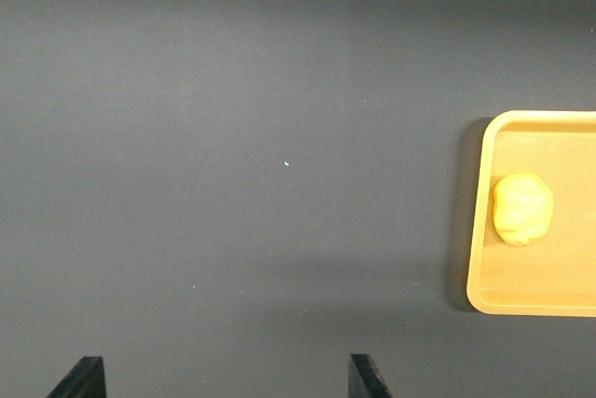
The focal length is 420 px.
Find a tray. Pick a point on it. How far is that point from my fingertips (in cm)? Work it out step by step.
Where the fingertips would meet: at (228, 382), depth ≈ 16.4 cm
Tray: at (542, 278), depth ≈ 55.6 cm
Forward = object depth - fingertip depth = 55.6 - 16.4 = 39.2 cm
Right of the fingertips ≈ 39.7 cm
Down from the fingertips ≈ 1.0 cm
Straight-line distance = √(forward² + right² + down²) = √(39.2² + 39.7² + 1.0²) = 55.8 cm
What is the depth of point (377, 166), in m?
0.548
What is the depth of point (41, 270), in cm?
58.8
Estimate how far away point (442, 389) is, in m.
0.594
